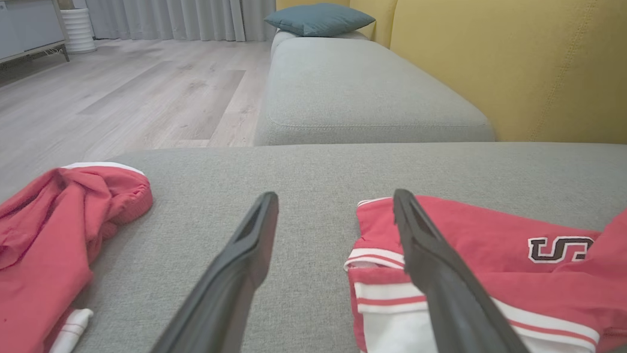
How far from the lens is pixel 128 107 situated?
1609 mm

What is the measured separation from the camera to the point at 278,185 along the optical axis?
1.158 ft

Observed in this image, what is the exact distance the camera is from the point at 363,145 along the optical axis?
46.7 centimetres

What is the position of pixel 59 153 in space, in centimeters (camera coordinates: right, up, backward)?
(-98.9, 8.8, -117.6)

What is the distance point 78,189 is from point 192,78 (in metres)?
2.033

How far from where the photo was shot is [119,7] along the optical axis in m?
3.240

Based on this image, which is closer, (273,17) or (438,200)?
(438,200)

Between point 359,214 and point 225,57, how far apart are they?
2.790 meters

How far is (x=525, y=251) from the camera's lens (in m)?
0.227

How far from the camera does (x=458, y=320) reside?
2.34 inches

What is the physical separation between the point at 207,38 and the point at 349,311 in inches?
152.15

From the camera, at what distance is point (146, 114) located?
152.9 centimetres

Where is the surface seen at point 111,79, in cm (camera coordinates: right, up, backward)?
(-136.7, 65.8, -203.9)

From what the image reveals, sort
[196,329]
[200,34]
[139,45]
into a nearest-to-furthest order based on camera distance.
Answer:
1. [196,329]
2. [139,45]
3. [200,34]

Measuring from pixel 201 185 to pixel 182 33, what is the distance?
3733mm

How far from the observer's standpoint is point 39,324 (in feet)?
0.642

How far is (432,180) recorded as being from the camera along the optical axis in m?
0.356

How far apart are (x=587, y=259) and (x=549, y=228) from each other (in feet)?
0.127

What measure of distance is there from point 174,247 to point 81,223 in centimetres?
7.4

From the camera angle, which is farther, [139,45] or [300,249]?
[139,45]

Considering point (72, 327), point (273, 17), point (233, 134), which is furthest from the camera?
point (273, 17)

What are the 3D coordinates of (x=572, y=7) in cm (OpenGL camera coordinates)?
(50.0, 32.8, -50.9)

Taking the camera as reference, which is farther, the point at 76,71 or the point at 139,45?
the point at 139,45
